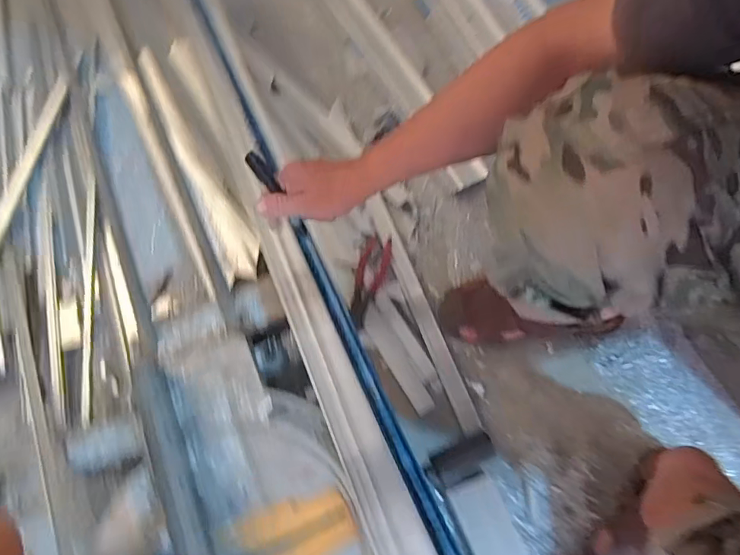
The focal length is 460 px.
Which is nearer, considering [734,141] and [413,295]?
[734,141]

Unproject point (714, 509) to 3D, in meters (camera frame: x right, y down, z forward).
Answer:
(0.329, 0.221, 0.442)

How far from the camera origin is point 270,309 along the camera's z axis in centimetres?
63.5

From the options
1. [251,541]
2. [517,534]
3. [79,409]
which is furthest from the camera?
[79,409]

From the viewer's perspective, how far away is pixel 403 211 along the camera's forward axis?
0.799m

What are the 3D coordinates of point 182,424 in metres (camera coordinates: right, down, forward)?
(-0.218, 0.172, 0.539)

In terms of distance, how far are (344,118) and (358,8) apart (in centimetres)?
27.9

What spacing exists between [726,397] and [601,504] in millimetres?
238

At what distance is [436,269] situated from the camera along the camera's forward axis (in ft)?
2.509

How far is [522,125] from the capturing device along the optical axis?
11.80 inches

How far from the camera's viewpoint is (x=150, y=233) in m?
0.768

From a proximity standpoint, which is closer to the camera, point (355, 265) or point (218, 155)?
point (355, 265)

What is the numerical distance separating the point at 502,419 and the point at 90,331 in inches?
24.92

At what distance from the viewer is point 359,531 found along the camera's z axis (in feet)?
1.599

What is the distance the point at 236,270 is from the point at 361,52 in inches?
20.09

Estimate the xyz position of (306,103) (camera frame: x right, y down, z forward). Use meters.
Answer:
(-0.118, -0.324, 0.860)

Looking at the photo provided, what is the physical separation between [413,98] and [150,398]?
0.669 m

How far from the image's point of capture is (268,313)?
630mm

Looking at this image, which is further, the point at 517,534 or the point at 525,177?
the point at 517,534

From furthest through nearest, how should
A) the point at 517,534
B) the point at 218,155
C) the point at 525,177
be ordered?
the point at 218,155 → the point at 517,534 → the point at 525,177

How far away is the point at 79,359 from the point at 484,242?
65.9cm

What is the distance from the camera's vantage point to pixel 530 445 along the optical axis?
2.114 ft

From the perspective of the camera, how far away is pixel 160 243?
76.7 centimetres
